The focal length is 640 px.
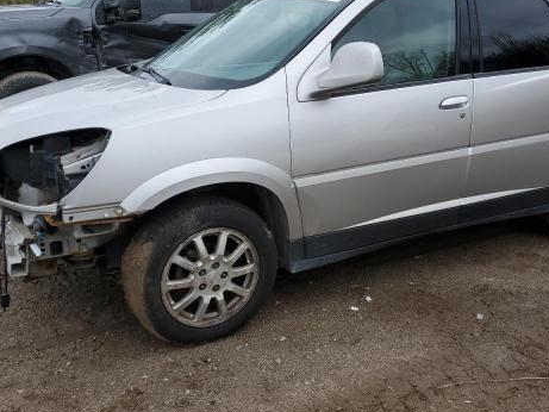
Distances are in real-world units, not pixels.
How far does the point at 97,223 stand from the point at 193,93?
83cm

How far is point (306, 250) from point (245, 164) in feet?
2.18

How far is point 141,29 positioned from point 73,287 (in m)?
3.97

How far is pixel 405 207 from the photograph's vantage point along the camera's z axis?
12.4 feet

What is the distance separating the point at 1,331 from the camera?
3.62 meters

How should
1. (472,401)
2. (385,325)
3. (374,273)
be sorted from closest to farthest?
(472,401) → (385,325) → (374,273)

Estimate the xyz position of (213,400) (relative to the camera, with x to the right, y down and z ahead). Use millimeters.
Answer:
(-274, 885, 2983)

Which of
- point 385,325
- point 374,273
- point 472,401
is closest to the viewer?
point 472,401

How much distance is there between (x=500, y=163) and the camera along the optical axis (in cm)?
401

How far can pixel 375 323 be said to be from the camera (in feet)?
11.9

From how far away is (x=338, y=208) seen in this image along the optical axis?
353 centimetres

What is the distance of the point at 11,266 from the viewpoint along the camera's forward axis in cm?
313

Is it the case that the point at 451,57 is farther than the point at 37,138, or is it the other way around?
the point at 451,57

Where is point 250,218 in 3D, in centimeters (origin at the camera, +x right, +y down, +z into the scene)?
(-12, 6, 331)

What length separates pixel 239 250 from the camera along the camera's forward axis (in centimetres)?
332

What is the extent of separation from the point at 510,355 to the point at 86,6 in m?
5.92

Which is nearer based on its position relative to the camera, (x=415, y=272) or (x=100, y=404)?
(x=100, y=404)

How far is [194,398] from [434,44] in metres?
2.39

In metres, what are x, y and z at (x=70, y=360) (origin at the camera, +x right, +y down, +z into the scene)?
(-1.03, 0.78, 3.33)

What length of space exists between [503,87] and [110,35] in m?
4.69

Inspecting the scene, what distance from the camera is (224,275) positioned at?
3331 mm

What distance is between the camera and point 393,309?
3.78 m

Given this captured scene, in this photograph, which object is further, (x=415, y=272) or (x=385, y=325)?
(x=415, y=272)
